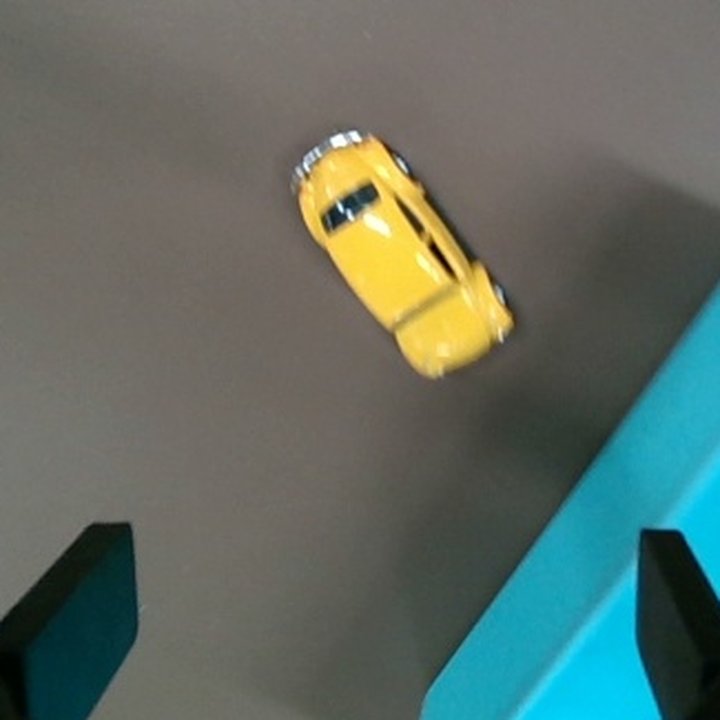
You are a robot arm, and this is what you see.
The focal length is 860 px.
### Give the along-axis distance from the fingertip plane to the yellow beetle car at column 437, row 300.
about 7.1in

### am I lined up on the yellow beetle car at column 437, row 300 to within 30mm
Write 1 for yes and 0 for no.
1

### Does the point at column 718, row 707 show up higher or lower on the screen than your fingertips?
lower

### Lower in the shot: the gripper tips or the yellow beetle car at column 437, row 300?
the gripper tips

